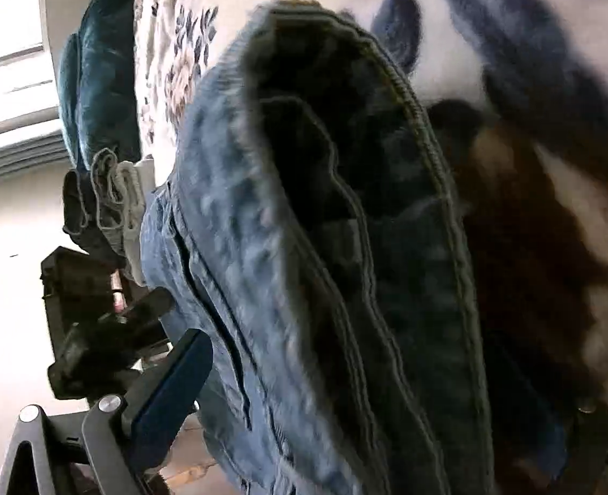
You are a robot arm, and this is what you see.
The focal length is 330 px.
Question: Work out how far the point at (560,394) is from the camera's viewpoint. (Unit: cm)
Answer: 5.5

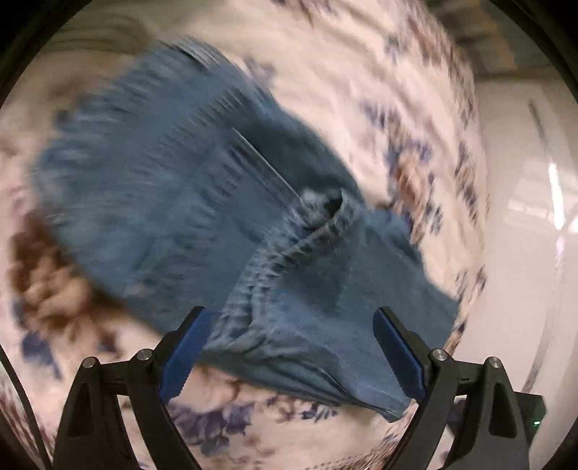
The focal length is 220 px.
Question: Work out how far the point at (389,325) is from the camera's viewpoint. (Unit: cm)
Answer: 8.7

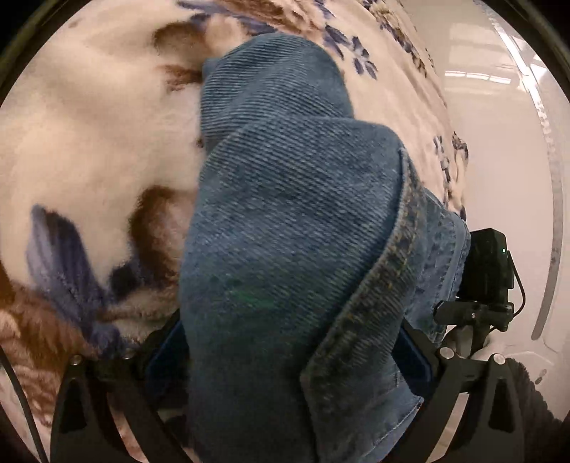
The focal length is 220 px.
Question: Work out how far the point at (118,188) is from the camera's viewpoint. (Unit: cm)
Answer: 7.0

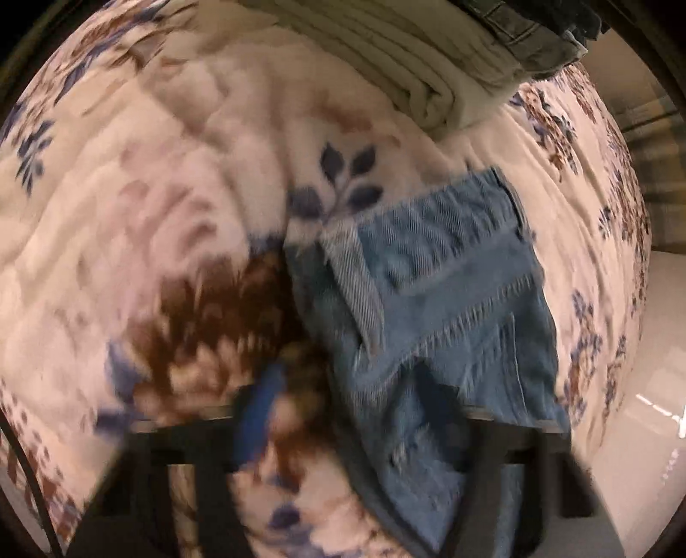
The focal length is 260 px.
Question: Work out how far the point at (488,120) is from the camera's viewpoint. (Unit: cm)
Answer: 19.2

